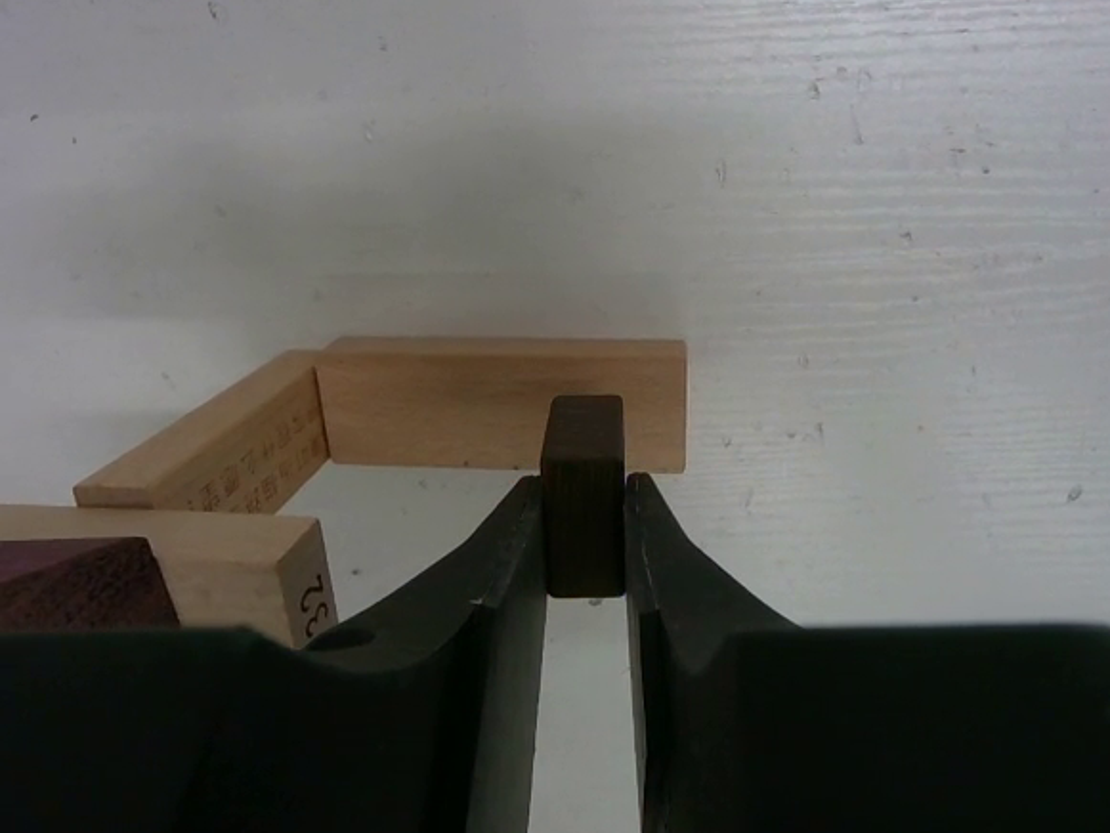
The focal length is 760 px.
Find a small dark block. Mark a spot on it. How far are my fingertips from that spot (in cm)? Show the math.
Where the fingertips would meet: at (588, 491), depth ≈ 14.9 cm
Small dark block: at (583, 440), depth ≈ 14.1 cm
Ahead = object depth - fingertip depth = 14.1 - 14.9 = -0.8 cm
Right of the fingertips ≈ -0.1 cm
Down from the fingertips ≈ -1.1 cm
Straight-line distance = √(ahead² + right² + down²) = √((-0.8)² + (-0.1)² + (-1.1)²) = 1.4 cm
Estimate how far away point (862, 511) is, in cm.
19.9
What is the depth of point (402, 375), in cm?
18.0
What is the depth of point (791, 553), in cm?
20.5
